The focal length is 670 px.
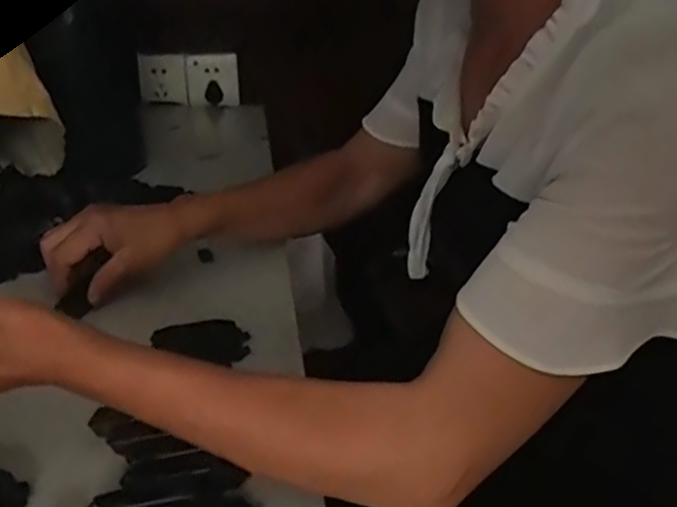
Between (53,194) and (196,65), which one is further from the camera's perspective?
(196,65)

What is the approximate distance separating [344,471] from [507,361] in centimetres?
10.6

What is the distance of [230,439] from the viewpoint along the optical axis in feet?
1.209

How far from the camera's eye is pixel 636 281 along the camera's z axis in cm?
36.0

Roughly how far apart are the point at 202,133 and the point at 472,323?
78.7cm

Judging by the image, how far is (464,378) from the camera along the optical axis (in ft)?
1.175

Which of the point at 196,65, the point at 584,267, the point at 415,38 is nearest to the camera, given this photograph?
the point at 584,267

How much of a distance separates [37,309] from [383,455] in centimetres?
21.0

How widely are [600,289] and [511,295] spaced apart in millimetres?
45

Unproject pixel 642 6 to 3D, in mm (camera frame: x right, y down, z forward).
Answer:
(158, -128, 349)

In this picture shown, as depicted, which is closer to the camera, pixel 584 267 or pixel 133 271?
pixel 584 267

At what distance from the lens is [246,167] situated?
99.2cm

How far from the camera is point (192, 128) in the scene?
106.2 cm

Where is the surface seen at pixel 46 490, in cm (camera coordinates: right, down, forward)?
(-17.7, 14.4, 40.7)

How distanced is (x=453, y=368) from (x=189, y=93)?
0.924 meters

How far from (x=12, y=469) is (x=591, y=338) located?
353mm

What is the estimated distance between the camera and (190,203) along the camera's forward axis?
0.622 m

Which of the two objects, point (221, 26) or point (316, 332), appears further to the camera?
point (221, 26)

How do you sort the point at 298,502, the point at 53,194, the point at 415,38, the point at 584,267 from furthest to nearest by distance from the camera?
the point at 53,194 > the point at 415,38 > the point at 298,502 > the point at 584,267

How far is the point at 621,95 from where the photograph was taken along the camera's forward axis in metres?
0.321

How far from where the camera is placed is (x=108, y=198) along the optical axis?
2.444ft

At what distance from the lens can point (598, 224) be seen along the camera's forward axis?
341 millimetres

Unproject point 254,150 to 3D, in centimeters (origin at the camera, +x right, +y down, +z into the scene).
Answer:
(-12.9, -15.7, 102.4)
